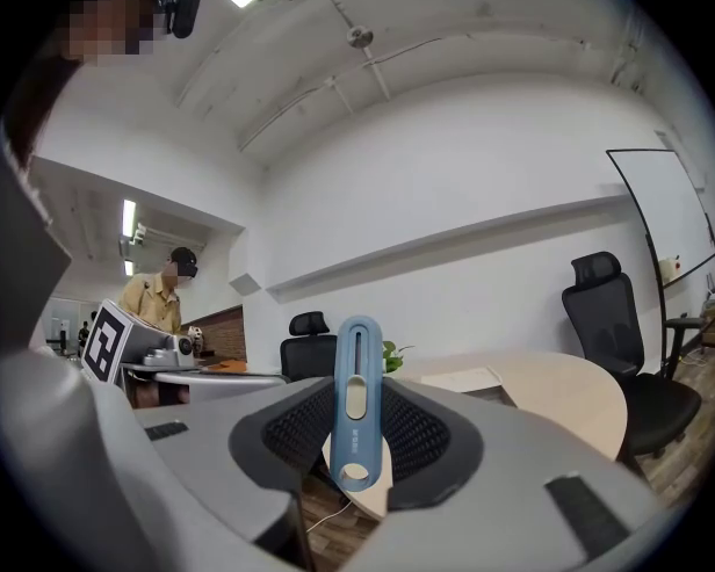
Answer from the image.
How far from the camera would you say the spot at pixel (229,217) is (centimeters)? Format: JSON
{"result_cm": 144.7}
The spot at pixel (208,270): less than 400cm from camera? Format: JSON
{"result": true}
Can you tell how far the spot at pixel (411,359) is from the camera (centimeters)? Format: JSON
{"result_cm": 109.6}
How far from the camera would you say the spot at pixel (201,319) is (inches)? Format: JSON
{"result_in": 101.2}
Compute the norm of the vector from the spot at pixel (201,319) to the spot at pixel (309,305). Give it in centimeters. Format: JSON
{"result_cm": 270.1}
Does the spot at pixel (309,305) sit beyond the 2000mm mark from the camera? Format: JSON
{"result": false}
